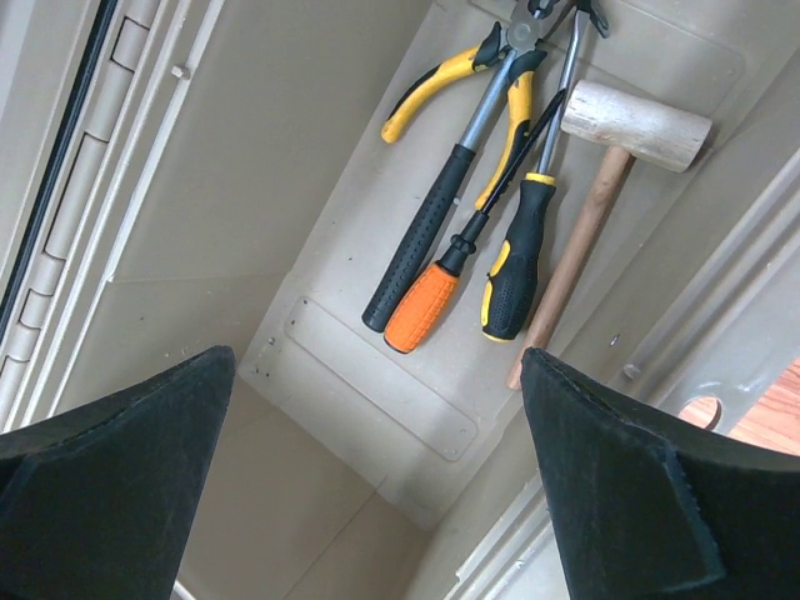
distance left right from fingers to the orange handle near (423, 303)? Maybe 2.3cm right.
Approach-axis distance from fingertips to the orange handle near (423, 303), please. Still 11.8cm.
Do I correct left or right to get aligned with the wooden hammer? My answer: right.
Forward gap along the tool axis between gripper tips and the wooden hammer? 14.9cm along the approach axis.
